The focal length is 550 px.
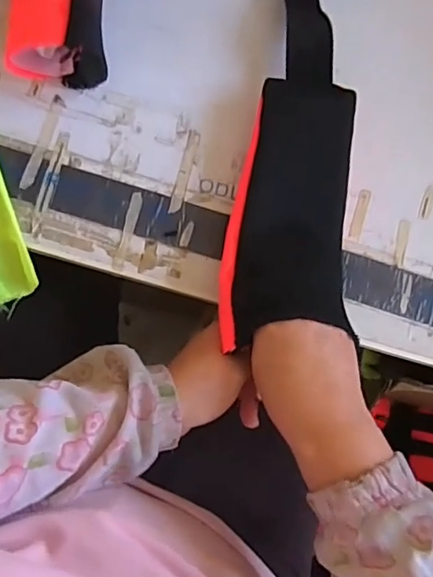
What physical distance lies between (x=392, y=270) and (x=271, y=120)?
16.1 cm

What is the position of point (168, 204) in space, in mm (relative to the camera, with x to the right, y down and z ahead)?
(-40, -69, 457)

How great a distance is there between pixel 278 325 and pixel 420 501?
5.37 inches

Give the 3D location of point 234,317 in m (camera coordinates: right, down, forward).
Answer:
(0.013, 0.021, 0.400)

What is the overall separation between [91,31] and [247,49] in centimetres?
13.4

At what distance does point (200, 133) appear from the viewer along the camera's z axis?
18.42 inches

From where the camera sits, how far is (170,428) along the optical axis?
38.7 cm

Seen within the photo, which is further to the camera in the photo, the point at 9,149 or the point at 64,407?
the point at 9,149

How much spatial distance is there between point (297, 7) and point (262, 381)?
1.005 feet

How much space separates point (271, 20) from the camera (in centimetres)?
48.2

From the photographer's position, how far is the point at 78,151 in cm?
45.3

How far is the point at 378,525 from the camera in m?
0.323

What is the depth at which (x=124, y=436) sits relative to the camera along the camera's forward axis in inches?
14.11

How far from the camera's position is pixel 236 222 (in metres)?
0.435

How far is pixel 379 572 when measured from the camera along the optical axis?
30.9 cm

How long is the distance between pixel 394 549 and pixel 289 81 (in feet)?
1.115

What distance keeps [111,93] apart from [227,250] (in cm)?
16.7

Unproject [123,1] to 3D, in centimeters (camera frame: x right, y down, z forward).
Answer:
(-7.8, -24.0, 46.3)

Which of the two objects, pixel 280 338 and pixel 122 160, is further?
pixel 122 160

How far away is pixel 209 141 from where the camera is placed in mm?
468
